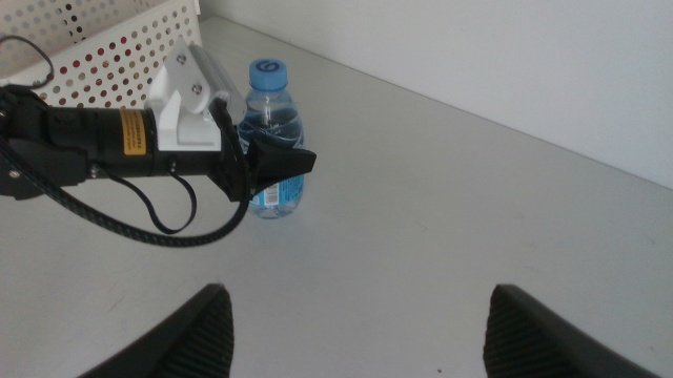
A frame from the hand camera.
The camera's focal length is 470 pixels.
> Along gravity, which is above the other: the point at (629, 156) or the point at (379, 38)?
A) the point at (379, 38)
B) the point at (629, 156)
A
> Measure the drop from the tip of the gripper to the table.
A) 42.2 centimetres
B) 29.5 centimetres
B
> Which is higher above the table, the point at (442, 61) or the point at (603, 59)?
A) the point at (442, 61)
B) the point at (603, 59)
B
